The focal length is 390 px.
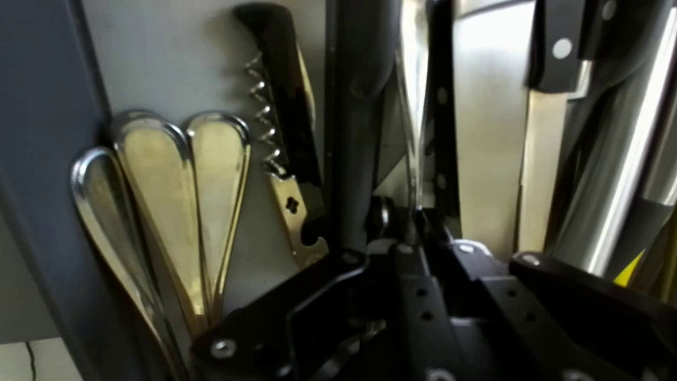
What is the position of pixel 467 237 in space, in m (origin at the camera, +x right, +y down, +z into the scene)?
(0.061, 0.021, 0.184)

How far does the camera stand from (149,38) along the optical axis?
5.41 inches

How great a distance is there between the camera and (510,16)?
0.14 meters

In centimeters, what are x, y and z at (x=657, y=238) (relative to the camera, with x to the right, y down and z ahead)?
(17.8, 2.6, 21.8)

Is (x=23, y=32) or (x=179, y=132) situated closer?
(x=23, y=32)

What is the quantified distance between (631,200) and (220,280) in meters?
0.20

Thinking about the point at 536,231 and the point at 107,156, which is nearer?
the point at 107,156

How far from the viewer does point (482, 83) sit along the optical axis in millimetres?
152

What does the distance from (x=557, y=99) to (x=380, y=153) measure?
7.7cm

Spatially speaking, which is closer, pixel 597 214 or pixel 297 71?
pixel 297 71

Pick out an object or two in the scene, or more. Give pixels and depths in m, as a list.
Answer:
- corkscrew [288,100]: 0.149 m
- knife blade [489,127]: 0.162 m
- silver spoon [414,106]: 0.143 m
- black handle [349,127]: 0.163 m

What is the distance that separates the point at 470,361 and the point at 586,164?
14.2 cm

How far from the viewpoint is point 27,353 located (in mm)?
202

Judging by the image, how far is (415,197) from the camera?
162mm

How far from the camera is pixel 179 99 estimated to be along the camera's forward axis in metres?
0.15

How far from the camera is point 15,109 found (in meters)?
0.11

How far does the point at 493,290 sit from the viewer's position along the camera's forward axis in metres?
0.10
